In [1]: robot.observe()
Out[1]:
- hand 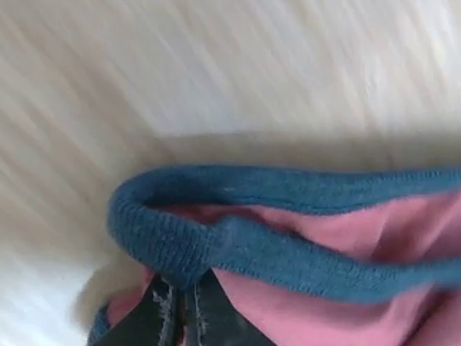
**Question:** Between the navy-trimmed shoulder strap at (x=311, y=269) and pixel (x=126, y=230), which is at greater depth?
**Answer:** navy-trimmed shoulder strap at (x=311, y=269)

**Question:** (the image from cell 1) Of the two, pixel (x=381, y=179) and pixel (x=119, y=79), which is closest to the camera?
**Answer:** pixel (x=119, y=79)

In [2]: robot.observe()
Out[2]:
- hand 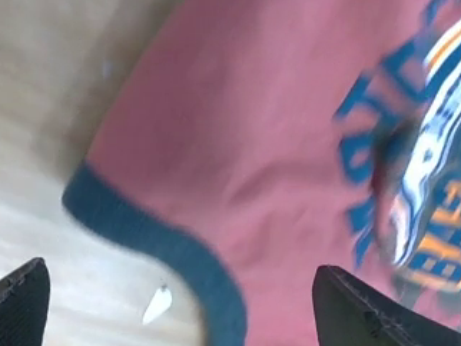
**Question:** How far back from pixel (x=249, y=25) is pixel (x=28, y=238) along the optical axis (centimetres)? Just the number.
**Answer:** 2.9

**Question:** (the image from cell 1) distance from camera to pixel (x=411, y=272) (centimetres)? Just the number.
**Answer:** 17.3

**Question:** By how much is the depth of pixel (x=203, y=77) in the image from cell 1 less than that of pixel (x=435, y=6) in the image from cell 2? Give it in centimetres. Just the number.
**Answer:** 9.8

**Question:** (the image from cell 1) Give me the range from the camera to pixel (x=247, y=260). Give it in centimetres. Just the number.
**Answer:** 14.9

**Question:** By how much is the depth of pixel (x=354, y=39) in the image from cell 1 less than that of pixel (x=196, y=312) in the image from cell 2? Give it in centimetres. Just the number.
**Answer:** 9.6

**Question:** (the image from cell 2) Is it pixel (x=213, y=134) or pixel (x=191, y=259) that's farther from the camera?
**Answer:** pixel (x=191, y=259)

